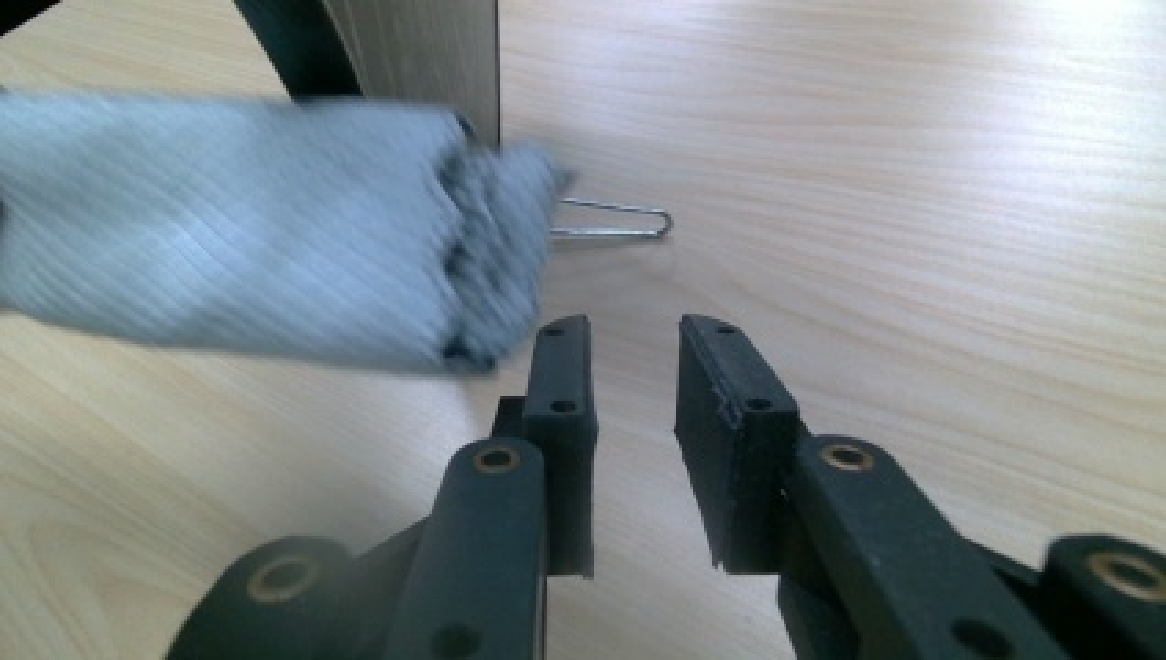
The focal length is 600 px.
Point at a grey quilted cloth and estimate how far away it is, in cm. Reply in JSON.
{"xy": [309, 229], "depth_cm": 9.9}
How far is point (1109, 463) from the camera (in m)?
0.163
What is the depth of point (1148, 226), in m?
0.205
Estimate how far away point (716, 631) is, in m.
0.154
